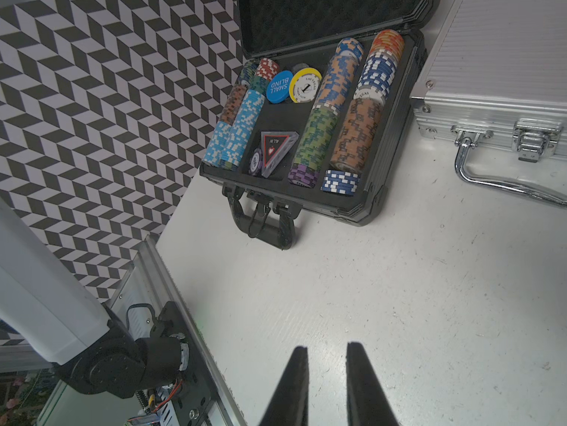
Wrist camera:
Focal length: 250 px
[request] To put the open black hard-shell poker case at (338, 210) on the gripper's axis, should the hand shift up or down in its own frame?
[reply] Move down.
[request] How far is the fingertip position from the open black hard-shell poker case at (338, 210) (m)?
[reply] 0.167 meters from the fingertips.
